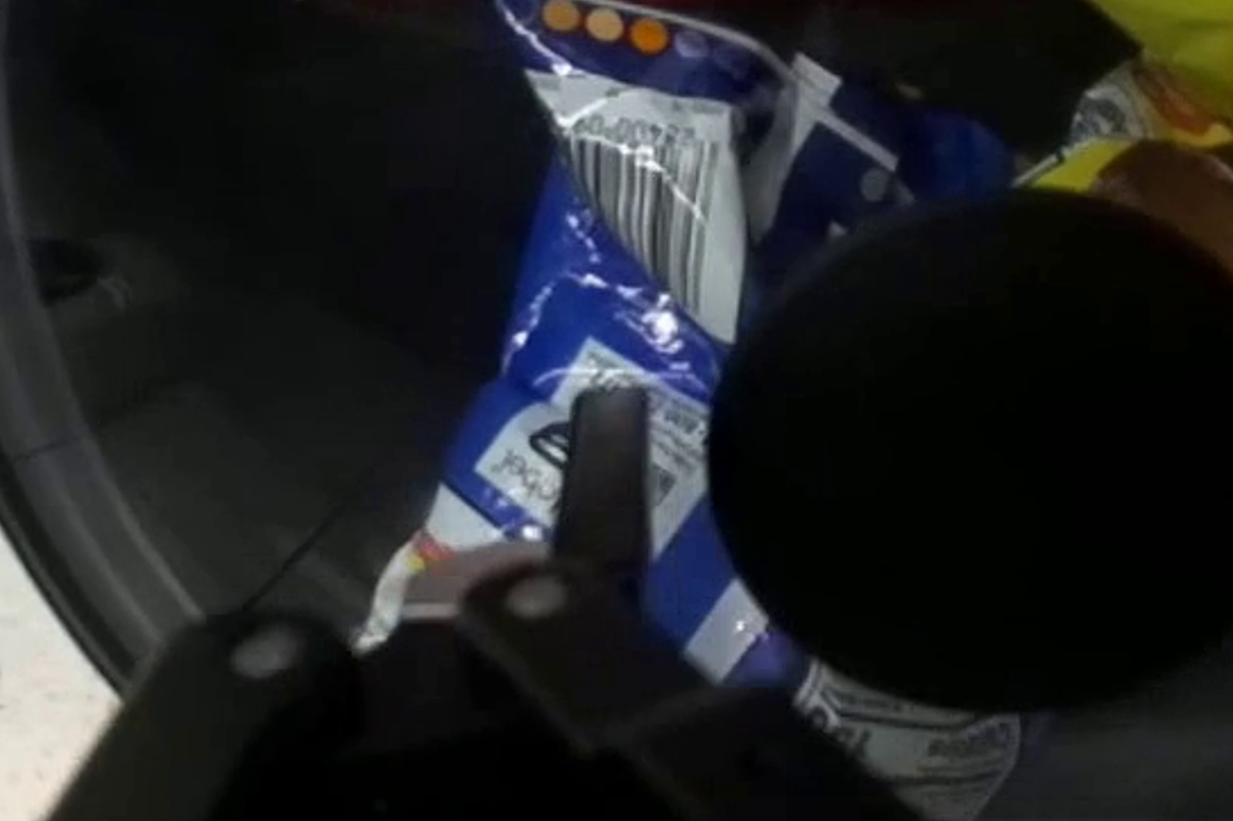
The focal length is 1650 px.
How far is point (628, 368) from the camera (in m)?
0.24
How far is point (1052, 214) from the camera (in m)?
0.15
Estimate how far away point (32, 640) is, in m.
0.32
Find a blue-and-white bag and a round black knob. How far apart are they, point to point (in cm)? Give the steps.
Blue-and-white bag: at (644, 332), depth ≈ 24.1 cm
Round black knob: at (1007, 454), depth ≈ 14.9 cm
Gap across the image ≈ 3.6 cm
Depth gap = 24.1 − 14.9 = 9.2 cm
Straight-line distance = √(gap across the image² + depth gap²) = √(3.6² + 9.2²) = 9.9 cm
